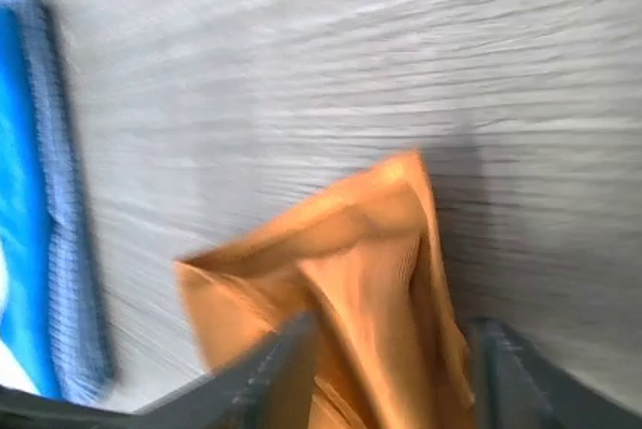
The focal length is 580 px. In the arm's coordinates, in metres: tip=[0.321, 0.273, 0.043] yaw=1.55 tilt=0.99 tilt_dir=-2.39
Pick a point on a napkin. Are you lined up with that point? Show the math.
Napkin: at (375, 291)
Going straight down, the gripper lands at: (443, 316)
Offset right in the image ≈ -0.014 m
Offset up in the image ≈ 0.006 m
Image right, in the arm's axes = (cos(yaw), sin(yaw)) = (cos(1.55), sin(1.55)) = (0.021, 1.000)
Image up, in the arm's axes = (-sin(yaw), cos(yaw)) = (-1.000, 0.021)
Move = offset right × image right + offset up × image up = -0.014 × (0.021, 1.000) + 0.006 × (-1.000, 0.021) = (-0.006, -0.014) m
Target = tip + move = (0.321, 0.273) + (-0.006, -0.014) = (0.315, 0.259) m
Length of the move = √((-0.006)² + (-0.014)²) = 0.015 m
Lined up (within 0.02 m)? 0.015 < 0.02, so yes
